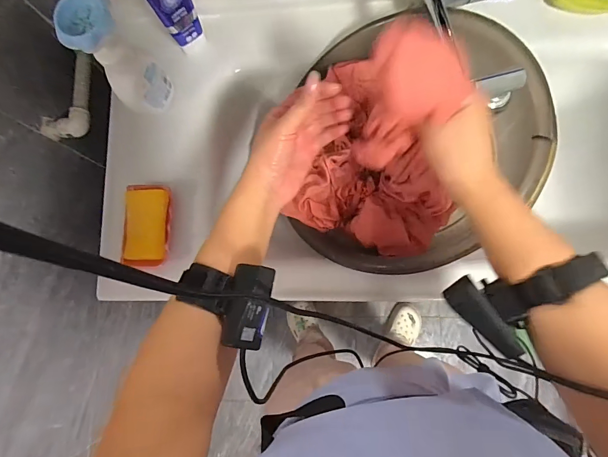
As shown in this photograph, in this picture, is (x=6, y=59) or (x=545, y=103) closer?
(x=545, y=103)

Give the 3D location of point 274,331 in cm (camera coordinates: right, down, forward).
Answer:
(-11.3, 38.7, 135.1)

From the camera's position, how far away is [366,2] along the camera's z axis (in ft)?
1.94

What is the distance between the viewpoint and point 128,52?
1.614 ft

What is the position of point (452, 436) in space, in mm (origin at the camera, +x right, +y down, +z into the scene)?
(115, 161, 279)

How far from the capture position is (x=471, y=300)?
12.00 inches

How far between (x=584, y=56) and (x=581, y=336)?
1.733 feet

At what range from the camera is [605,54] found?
576 millimetres

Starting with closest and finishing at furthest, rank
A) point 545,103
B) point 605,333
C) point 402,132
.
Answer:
1. point 605,333
2. point 402,132
3. point 545,103

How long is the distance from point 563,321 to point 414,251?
0.24 meters

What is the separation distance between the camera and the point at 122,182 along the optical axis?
584mm

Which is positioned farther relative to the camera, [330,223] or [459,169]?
[330,223]

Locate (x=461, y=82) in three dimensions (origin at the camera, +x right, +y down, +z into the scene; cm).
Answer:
(13.1, -12.2, 31.0)

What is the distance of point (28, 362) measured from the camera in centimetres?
62.8

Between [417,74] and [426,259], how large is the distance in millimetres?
288

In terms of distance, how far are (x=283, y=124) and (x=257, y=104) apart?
272mm

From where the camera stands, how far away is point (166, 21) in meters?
0.53

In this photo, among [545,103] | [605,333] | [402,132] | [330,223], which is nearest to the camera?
[605,333]

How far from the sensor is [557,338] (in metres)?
0.28

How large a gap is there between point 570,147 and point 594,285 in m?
0.45

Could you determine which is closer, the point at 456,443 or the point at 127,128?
the point at 456,443

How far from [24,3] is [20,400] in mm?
681

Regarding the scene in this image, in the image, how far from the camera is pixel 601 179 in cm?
60.3
